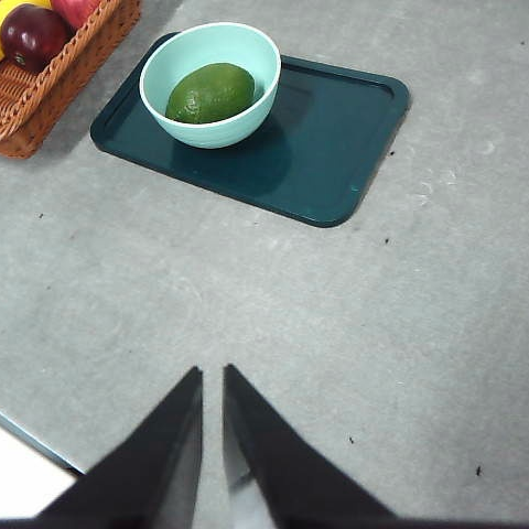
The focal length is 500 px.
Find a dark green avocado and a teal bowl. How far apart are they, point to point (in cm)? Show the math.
Dark green avocado: pixel (212, 93), depth ≈ 41.2 cm
Teal bowl: pixel (259, 57), depth ≈ 43.4 cm
Offset in the image plane ≈ 5.6 cm
Depth offset = 43.4 - 41.2 = 2.2 cm
Straight-line distance = √(offset in the image plane² + depth offset²) = √(5.6² + 2.2²) = 6.0 cm
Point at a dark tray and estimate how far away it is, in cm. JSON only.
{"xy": [333, 142], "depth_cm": 42.9}
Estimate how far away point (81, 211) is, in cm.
45.0
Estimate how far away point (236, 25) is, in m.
0.43
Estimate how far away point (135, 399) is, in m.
0.36
